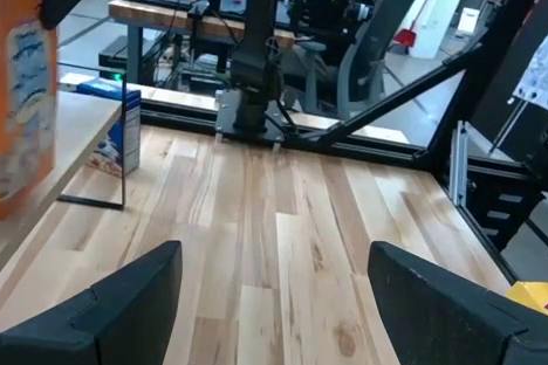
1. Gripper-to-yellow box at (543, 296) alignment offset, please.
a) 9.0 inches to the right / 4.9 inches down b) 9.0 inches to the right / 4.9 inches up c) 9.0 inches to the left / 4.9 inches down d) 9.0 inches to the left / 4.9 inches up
a)
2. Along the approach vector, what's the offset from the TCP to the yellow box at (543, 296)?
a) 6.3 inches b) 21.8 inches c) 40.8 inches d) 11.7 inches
a)
